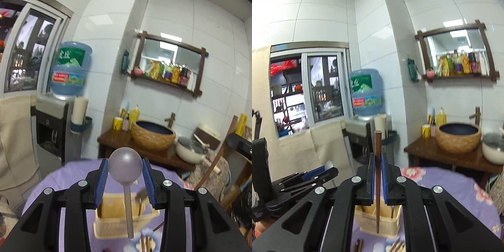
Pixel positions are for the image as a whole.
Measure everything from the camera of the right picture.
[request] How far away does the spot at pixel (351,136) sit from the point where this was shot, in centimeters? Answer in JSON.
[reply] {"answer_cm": 106.6}
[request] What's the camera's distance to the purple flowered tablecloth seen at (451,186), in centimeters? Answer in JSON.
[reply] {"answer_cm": 42.7}
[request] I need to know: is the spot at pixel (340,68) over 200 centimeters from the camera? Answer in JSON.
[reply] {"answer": false}
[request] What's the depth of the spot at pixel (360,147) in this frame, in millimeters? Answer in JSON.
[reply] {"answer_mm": 1079}
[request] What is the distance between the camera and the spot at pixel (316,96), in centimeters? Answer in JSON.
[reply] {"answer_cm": 97.2}
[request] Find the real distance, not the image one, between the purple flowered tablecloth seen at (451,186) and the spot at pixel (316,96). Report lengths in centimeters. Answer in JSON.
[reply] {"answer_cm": 119.0}
